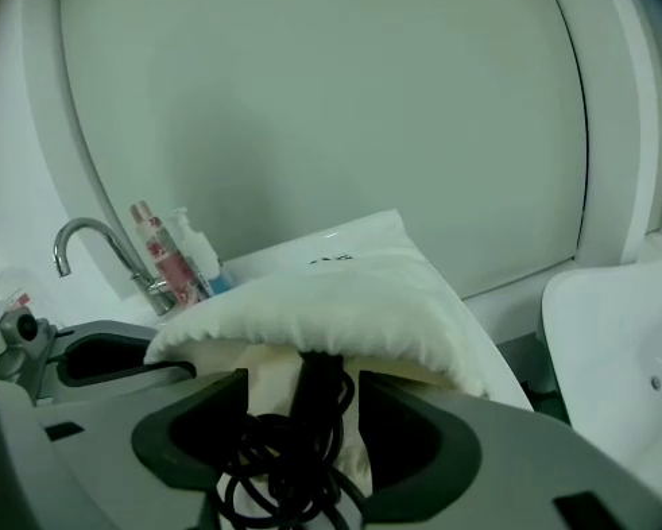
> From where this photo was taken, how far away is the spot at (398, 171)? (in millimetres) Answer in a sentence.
The camera sees the spot at (398, 171) at a depth of 416 millimetres.
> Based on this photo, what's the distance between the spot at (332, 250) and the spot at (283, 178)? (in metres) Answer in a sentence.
The Euclidean distance from the spot at (332, 250) to the spot at (283, 178) measures 0.217 metres.
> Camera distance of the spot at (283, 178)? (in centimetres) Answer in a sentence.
The depth of the spot at (283, 178) is 41.8 centimetres.
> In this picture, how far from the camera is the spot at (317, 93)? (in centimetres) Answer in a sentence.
From the viewpoint of this photo, the spot at (317, 93) is 33.7 centimetres away.
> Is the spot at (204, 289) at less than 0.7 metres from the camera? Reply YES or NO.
YES
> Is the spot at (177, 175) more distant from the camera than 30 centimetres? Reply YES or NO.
YES
